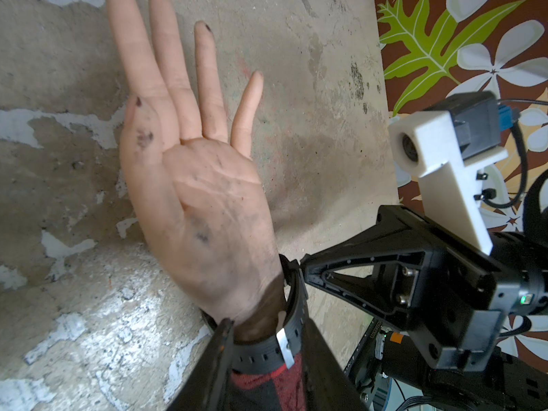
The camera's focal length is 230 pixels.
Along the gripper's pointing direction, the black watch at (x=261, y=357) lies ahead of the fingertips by 18 millimetres.
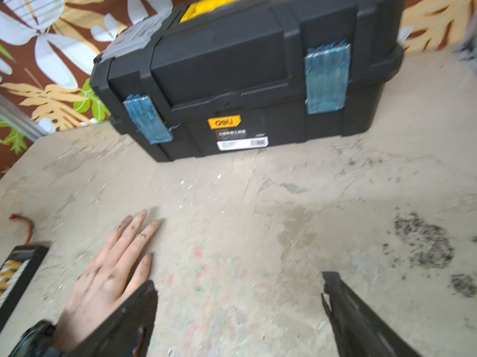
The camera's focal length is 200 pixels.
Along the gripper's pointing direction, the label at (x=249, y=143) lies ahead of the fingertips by 271 millimetres.
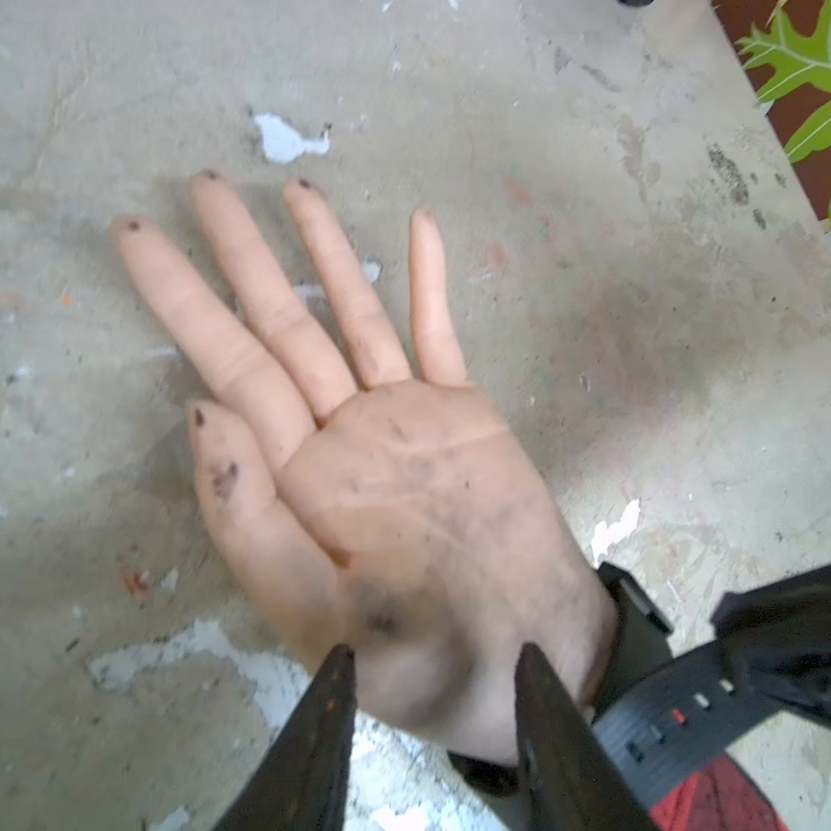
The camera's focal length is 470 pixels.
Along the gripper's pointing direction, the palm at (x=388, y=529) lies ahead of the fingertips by 31 millimetres.
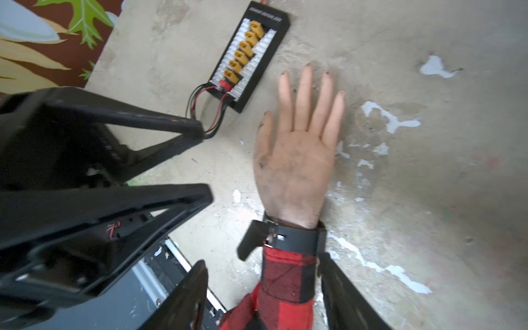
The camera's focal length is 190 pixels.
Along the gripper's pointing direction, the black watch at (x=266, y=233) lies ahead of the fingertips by 73 millimetres.
